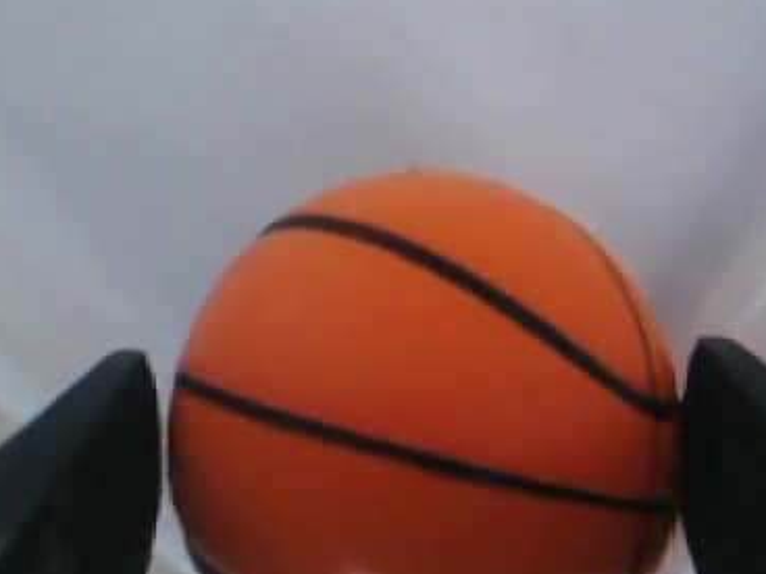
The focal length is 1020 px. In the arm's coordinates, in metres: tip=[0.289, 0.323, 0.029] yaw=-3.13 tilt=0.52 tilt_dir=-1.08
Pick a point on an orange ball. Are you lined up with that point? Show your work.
Orange ball: pixel (417, 312)
Spot straight below the gripper: (433, 434)
Error right in the picture ≈ 0.003 m
Error up in the picture ≈ 0.015 m
Picture right, in the arm's axes = (cos(yaw), sin(yaw)) = (cos(-3.13), sin(-3.13)) = (-1.000, -0.012)
Picture up, in the arm's axes = (-sin(yaw), cos(yaw)) = (0.012, -1.000)
Move = error right · picture right + error up · picture up = 0.003 · (-1.000, -0.012) + 0.015 · (0.012, -1.000) = (-0.003, -0.015) m
New position = tip + move = (0.289, 0.323) + (-0.003, -0.015) = (0.286, 0.308) m
Length of the move = √((-0.003)² + (-0.015)²) = 0.015 m
Lined up (within 0.02 m)? 0.015 < 0.02, so yes
